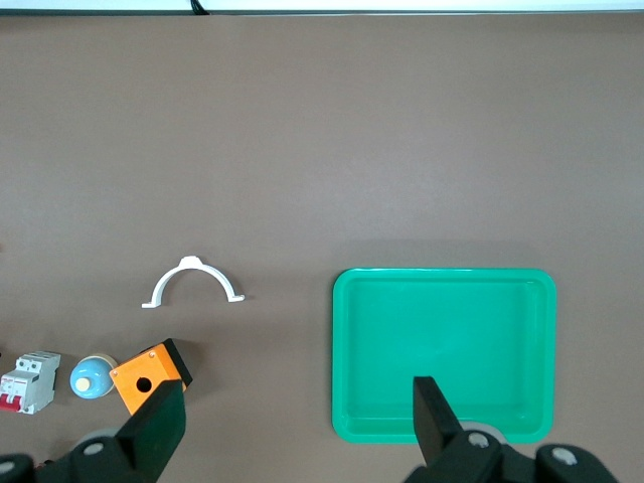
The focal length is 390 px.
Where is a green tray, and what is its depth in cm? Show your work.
Position in the image: (473, 329)
Edge pixels: (333, 355), (553, 355)
Apparent size = 553 - 333 = 220 px
Real size ≈ 33.5 cm
Depth = focal length * real size / apparent size = 390 * 33.5 / 220 = 59.4 cm
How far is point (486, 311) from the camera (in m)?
0.604
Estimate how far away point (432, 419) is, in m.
0.121
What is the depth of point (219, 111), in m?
0.591
